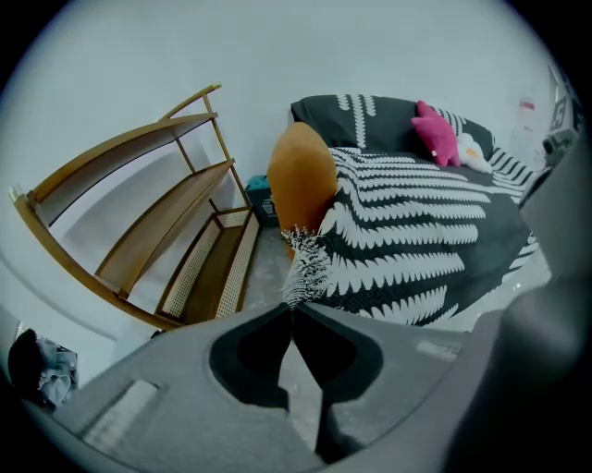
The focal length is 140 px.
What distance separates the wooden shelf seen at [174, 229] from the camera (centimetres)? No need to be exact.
29 centimetres.
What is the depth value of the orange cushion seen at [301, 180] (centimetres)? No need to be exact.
17 centimetres.
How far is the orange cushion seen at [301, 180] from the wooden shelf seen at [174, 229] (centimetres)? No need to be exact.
34 centimetres.
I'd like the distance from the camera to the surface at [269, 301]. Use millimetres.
570 millimetres.
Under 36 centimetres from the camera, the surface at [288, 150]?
Yes.
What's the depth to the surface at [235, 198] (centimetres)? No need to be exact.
80 centimetres.
